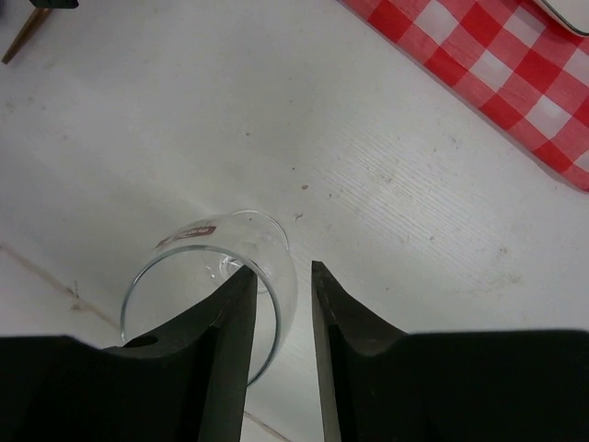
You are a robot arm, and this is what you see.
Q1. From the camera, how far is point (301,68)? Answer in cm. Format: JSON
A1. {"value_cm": 32.9}

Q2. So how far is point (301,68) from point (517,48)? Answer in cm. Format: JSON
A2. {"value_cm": 19.3}

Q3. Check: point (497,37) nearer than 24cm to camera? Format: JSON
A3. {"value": false}

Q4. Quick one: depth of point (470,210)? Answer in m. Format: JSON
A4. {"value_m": 0.344}

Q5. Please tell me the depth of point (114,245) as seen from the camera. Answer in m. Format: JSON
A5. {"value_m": 0.331}

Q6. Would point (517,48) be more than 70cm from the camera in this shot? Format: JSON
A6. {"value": false}

